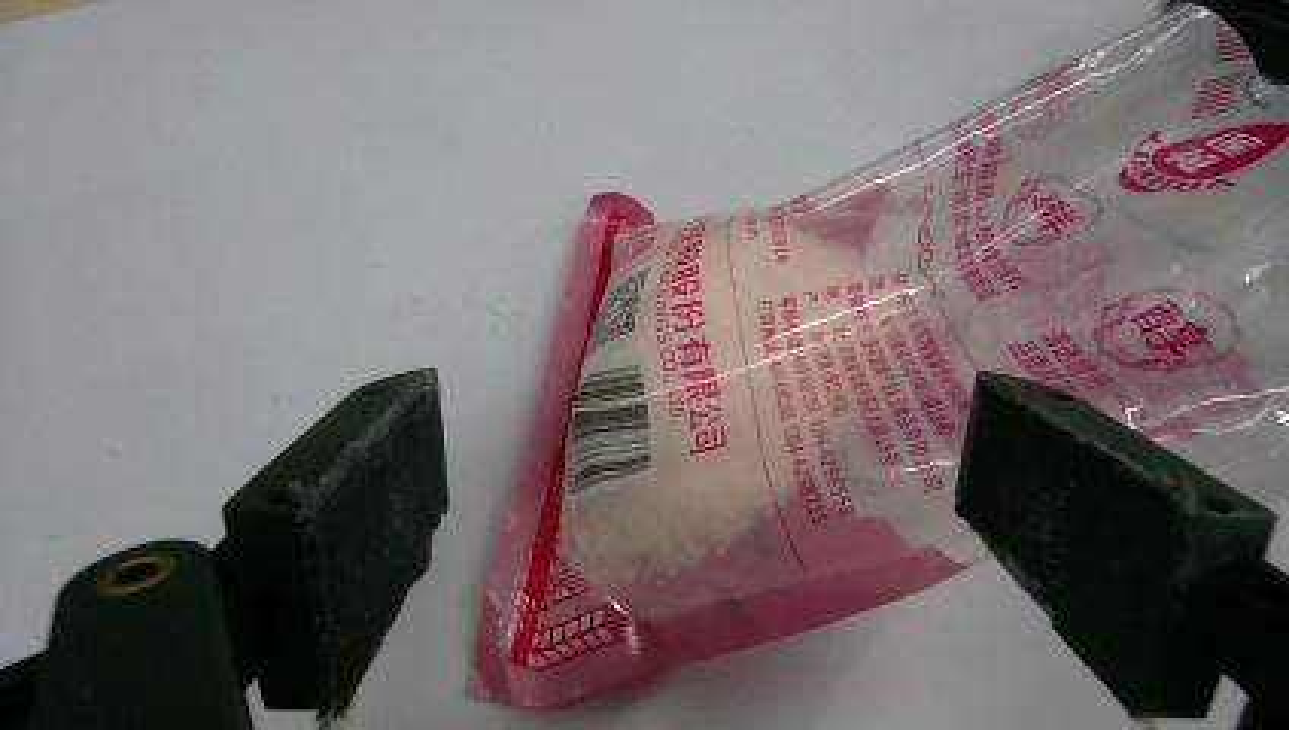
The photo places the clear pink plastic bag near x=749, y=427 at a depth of five inches.
